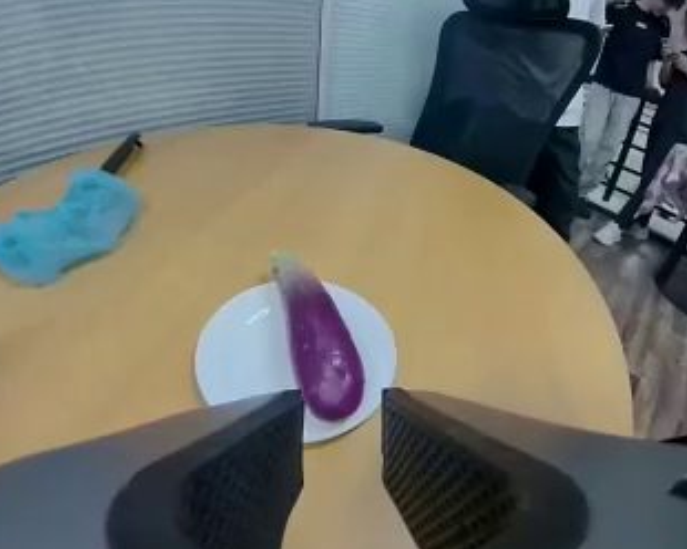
more remote of the white plate @ 227,361 and the blue duster @ 63,226: The blue duster
measured depth of the spot at pixel 43,388: 8.1 inches
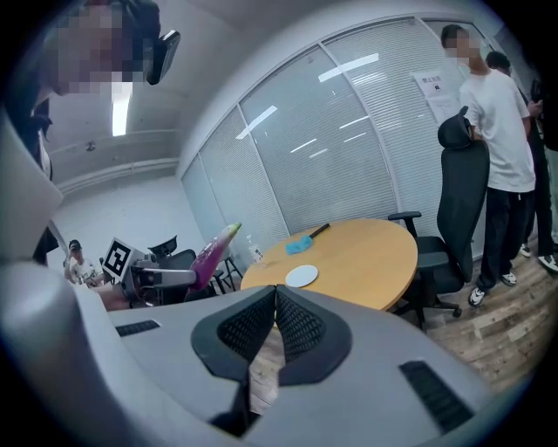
more remote of the table @ 349,257 and the spot at pixel 179,193: The spot at pixel 179,193
measured depth of the spot at pixel 343,149: 36.4 inches
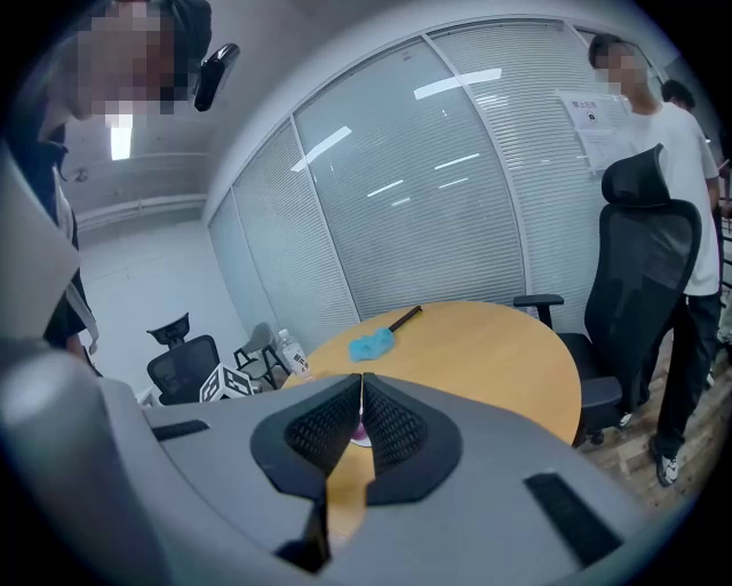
more remote of the blue duster @ 370,340 and the spot at pixel 361,235: The spot at pixel 361,235
measured depth of the spot at pixel 485,171: 25.2 inches
